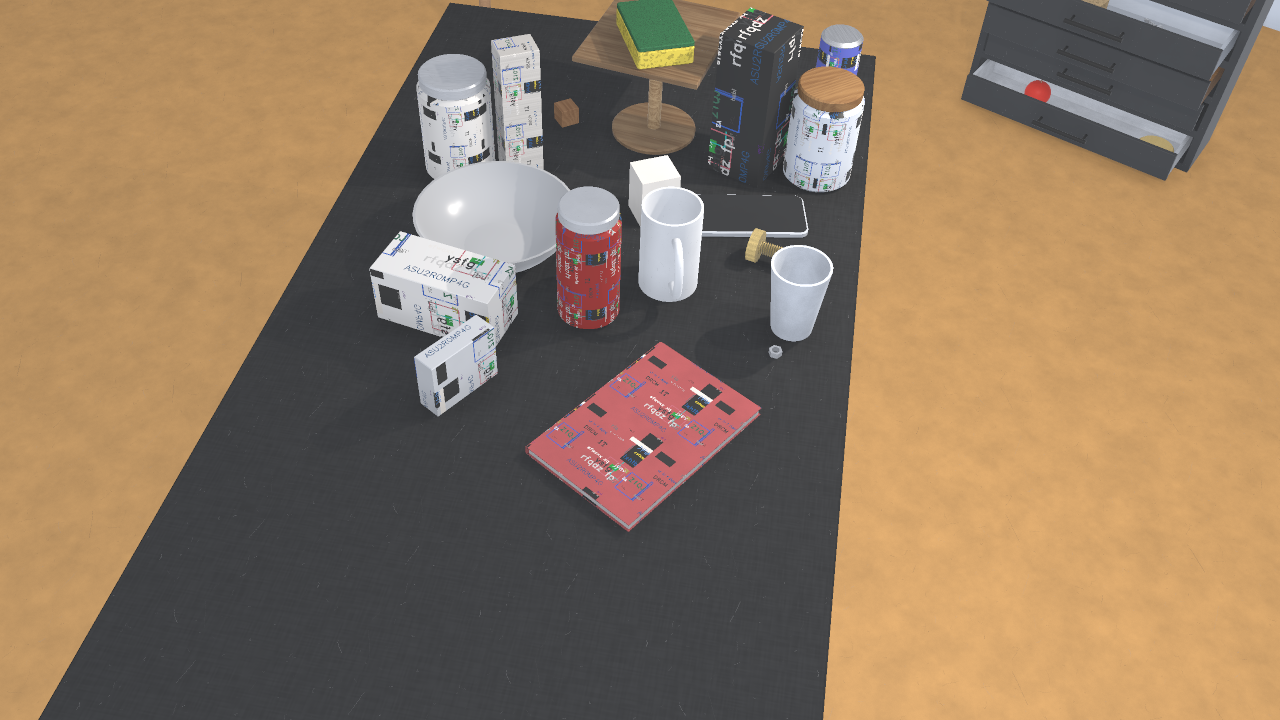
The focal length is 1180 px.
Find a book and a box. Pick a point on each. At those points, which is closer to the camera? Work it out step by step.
Book: pixel (643, 434), depth ≈ 118.2 cm
Box: pixel (518, 99), depth ≈ 139.1 cm
Compare the depths: 118.2 < 139.1
Closer: book
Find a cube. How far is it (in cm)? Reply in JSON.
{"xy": [566, 112], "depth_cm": 154.0}
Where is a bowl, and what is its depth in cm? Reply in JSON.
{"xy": [493, 211], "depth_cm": 141.8}
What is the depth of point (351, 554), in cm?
108.6
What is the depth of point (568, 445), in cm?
116.9
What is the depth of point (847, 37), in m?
1.479
